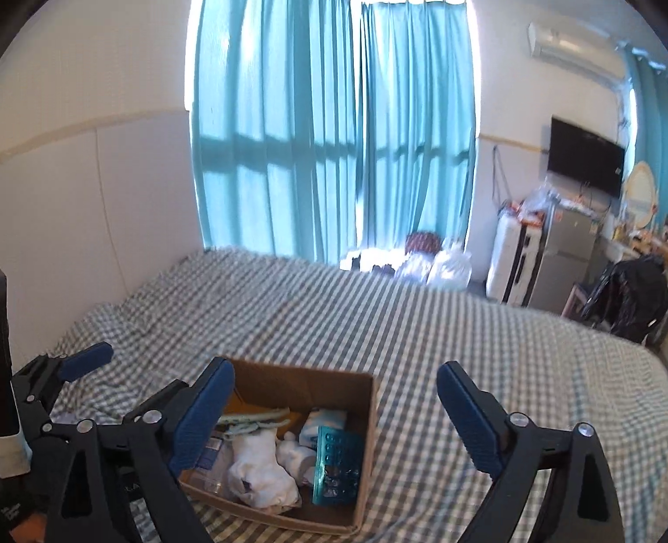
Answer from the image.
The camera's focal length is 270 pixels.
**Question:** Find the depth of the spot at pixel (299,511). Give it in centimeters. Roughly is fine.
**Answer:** 23

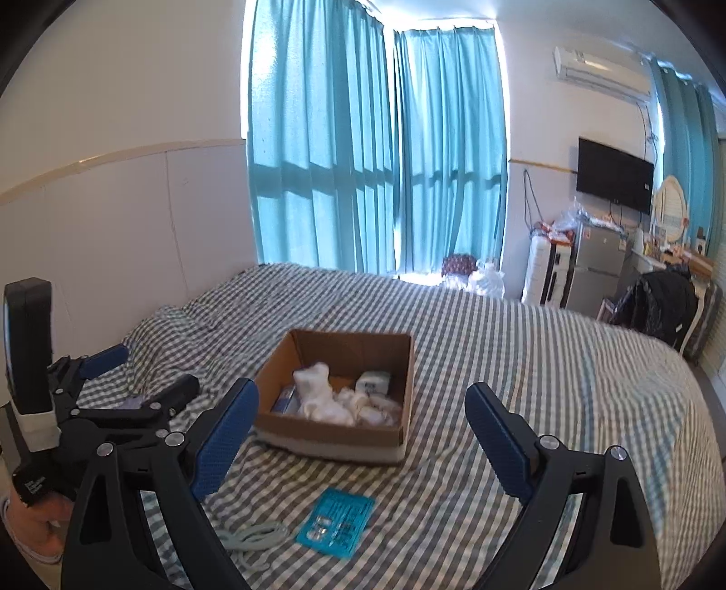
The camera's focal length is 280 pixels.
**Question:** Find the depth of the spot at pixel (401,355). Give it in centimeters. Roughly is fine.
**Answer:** 47

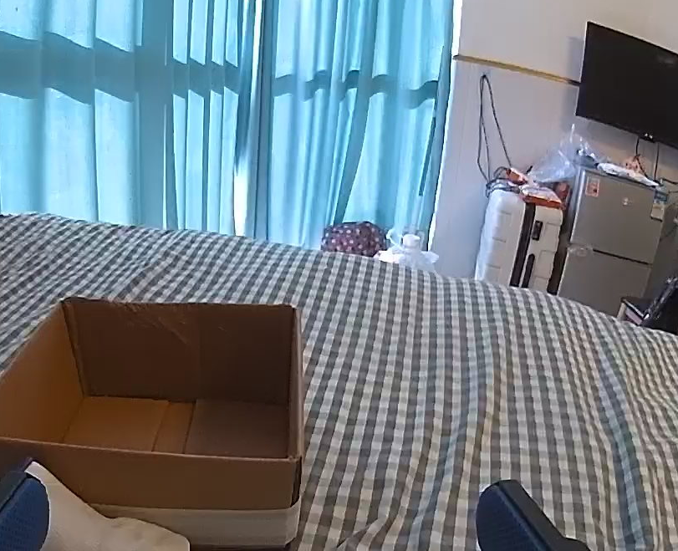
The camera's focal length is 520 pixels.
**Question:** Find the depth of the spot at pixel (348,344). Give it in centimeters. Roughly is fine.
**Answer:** 59

